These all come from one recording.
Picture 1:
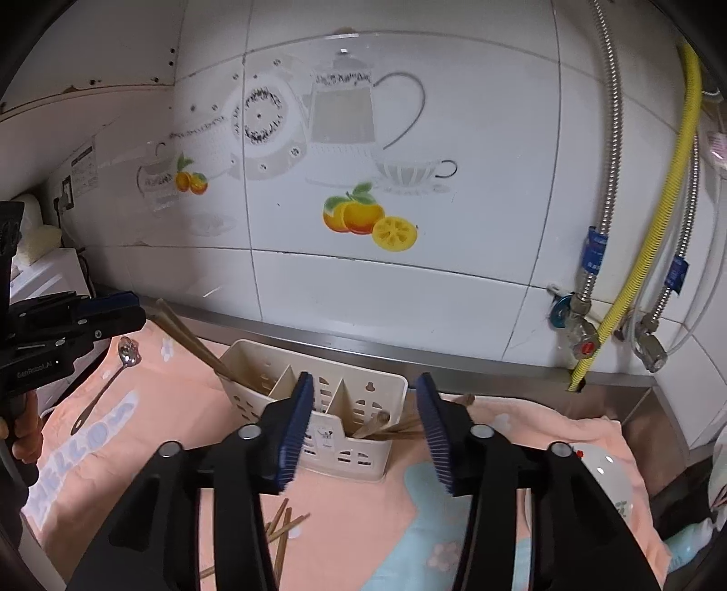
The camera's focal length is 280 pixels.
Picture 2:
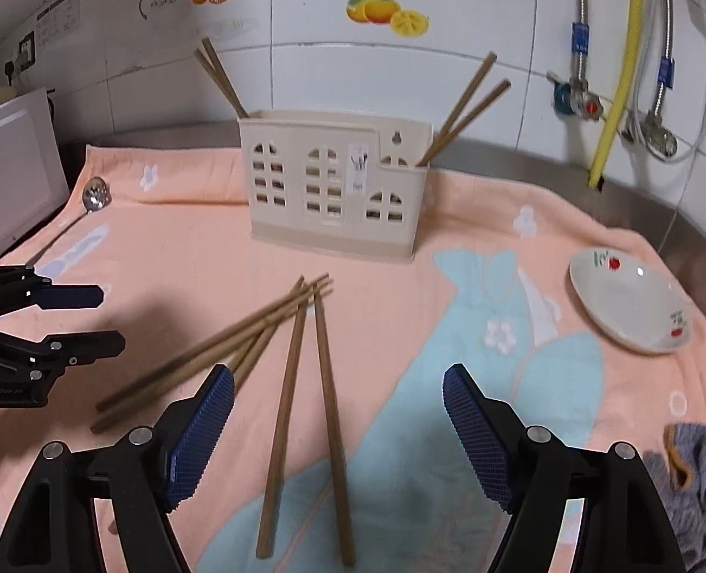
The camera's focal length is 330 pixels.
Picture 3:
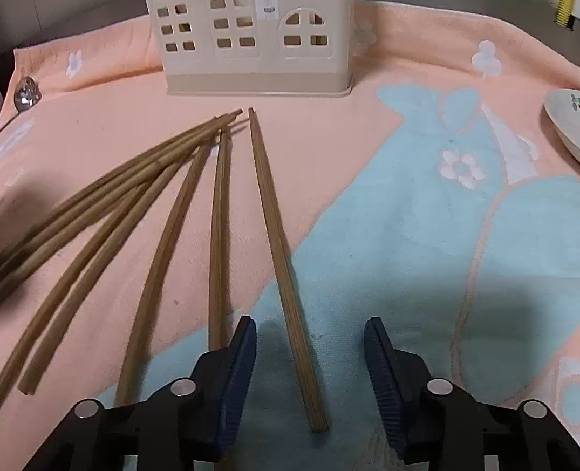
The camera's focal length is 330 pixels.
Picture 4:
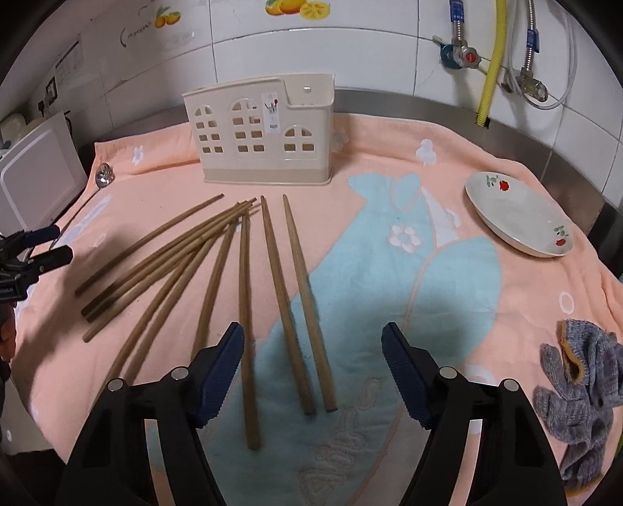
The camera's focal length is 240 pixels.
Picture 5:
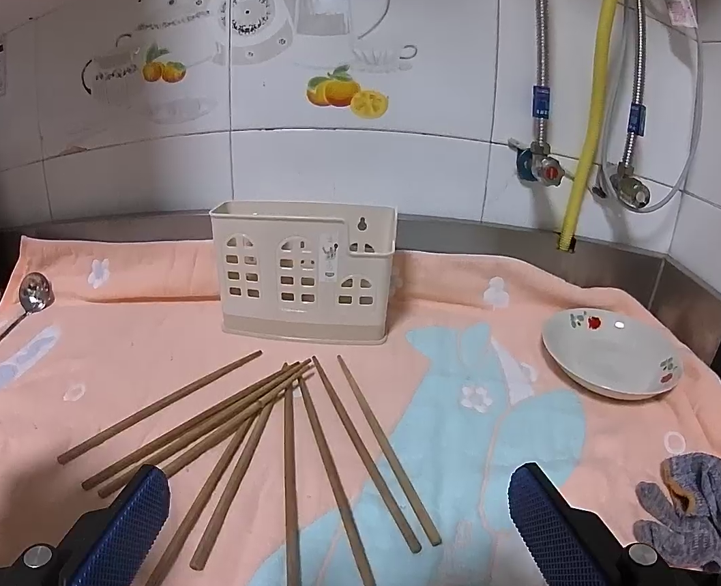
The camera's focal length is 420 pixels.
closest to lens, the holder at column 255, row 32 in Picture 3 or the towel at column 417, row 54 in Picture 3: holder
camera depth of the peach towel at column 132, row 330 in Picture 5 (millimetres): 462
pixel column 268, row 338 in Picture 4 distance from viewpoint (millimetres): 163
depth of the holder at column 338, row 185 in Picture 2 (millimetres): 311
